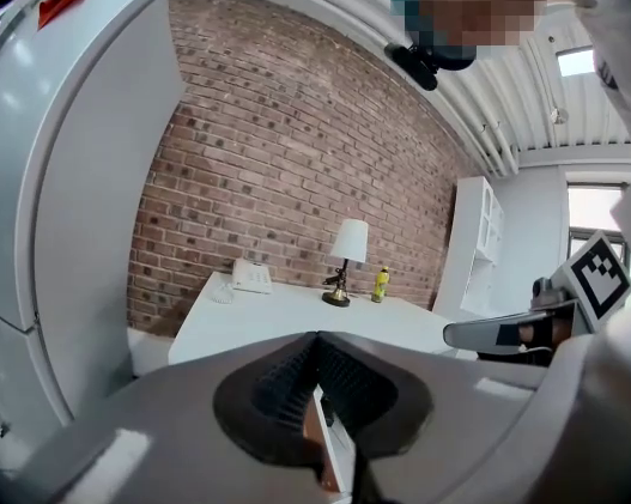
[request] Tell me which of the surface at x=446, y=266 and the surface at x=214, y=170 sits nearer to the lens.
[reply] the surface at x=214, y=170
[request] Give the pixel coordinates of the lamp. Not visible? Then just say "n/a".
[reply] x=349, y=247
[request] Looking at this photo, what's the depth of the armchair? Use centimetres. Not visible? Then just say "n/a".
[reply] n/a
[request] Where along the depth axis is the telephone, counting from the camera? Use centimetres. Not visible? Then just say "n/a".
[reply] approx. 71.0 cm
[request] Find the yellow bottle. Give the pixel, then the depth in centimetres. Not visible? Then just say "n/a".
[reply] x=381, y=285, 97.8 cm
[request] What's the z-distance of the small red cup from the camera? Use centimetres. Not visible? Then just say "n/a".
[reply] n/a
[request] How far is the surface at x=244, y=115 from where the picture was taken? Use centimetres.
[reply] approx. 71.9 cm
